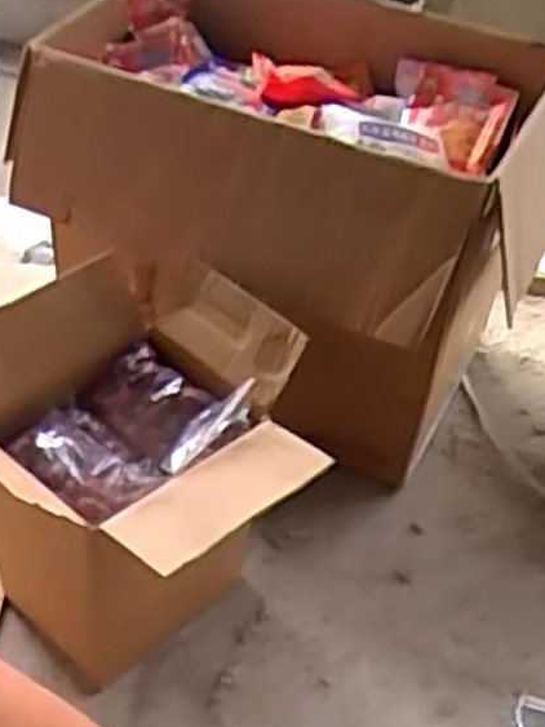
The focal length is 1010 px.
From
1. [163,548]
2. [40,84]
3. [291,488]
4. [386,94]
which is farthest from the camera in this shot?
[386,94]

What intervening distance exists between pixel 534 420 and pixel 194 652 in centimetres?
73.7

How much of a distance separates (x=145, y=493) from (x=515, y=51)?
0.820m

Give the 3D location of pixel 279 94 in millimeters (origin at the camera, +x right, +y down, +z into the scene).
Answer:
(10, -377, 1496)

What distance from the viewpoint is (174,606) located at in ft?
4.092

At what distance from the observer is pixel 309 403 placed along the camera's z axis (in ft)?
4.715

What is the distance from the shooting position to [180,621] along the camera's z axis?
127.1 centimetres

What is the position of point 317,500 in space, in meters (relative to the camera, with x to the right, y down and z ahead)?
(0.066, 0.203, 1.481)

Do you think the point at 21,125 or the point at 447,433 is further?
the point at 447,433

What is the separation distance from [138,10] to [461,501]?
908 mm

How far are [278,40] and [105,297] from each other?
0.584m

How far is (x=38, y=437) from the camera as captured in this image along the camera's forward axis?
110.0 cm

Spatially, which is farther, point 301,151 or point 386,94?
point 386,94

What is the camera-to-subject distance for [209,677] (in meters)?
1.243

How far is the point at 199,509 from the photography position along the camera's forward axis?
3.295 feet

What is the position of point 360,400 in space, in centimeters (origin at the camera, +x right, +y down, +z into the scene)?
(12.1, 5.3, 138.1)

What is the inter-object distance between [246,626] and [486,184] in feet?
2.059

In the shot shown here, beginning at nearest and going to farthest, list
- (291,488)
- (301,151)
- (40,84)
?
(291,488) → (301,151) → (40,84)

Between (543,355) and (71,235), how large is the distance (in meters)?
0.875

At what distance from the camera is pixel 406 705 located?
3.974 feet

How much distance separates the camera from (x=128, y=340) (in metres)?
1.207

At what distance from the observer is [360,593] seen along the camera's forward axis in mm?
1364

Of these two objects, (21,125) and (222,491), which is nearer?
(222,491)
